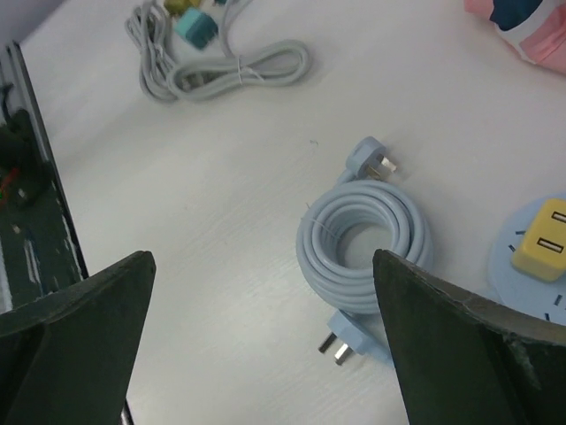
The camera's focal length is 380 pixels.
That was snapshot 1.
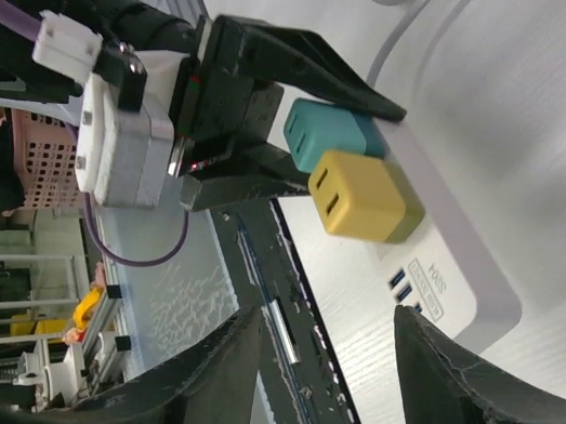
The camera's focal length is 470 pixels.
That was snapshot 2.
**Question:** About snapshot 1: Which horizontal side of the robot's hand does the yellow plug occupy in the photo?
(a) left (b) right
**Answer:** (b)

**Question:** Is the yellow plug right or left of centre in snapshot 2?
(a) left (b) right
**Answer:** (b)

